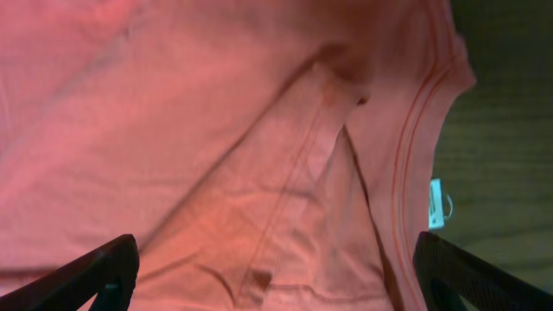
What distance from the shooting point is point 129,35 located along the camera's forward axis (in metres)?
0.190

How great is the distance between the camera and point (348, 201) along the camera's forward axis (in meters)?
0.191

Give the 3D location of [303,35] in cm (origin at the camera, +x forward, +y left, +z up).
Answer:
(17.5, -1.9, 7.4)

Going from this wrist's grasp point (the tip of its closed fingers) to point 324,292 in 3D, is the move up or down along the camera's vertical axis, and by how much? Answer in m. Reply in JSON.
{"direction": "down", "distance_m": 0.067}

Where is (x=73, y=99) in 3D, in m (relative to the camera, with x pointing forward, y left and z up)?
(0.204, 0.148, 0.040)

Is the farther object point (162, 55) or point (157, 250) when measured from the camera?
point (157, 250)

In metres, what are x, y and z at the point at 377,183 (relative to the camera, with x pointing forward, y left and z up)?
(0.186, -0.069, -0.020)

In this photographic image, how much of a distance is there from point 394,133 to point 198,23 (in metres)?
0.145

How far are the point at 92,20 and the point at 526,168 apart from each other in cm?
29.9

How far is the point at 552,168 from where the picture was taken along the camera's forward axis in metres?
0.170

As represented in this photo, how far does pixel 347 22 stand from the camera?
17.0cm

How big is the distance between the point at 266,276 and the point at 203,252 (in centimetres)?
5.1

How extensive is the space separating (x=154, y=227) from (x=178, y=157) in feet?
0.198

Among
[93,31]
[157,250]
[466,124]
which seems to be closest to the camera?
[466,124]

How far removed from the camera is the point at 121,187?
0.212 meters

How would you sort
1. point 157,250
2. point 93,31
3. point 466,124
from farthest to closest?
point 157,250 → point 93,31 → point 466,124

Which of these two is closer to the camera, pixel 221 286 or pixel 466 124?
pixel 466 124

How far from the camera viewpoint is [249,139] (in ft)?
0.630

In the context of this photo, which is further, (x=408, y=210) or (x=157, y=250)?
(x=157, y=250)

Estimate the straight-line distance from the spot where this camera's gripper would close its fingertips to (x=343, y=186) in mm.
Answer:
106

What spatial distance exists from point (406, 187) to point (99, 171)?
0.222 metres

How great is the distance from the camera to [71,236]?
22.7 cm

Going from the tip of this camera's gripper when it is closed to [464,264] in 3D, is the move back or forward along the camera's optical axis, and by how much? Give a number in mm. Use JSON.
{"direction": "back", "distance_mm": 23}

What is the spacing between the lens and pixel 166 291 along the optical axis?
0.736 feet

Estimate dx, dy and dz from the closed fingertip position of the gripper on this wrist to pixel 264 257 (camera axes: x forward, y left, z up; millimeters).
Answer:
(112, 7, -42)

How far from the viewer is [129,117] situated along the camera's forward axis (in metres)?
0.201

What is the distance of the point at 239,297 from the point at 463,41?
231 mm
